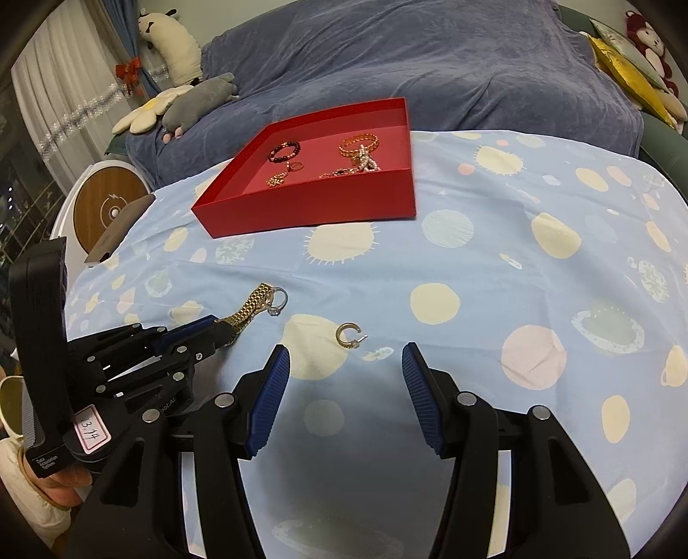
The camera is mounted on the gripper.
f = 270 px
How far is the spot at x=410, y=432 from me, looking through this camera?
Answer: 12.6cm
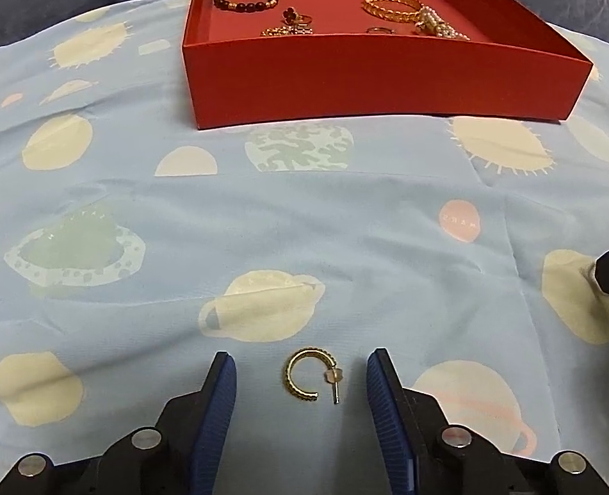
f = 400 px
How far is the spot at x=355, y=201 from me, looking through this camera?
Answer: 16.6cm
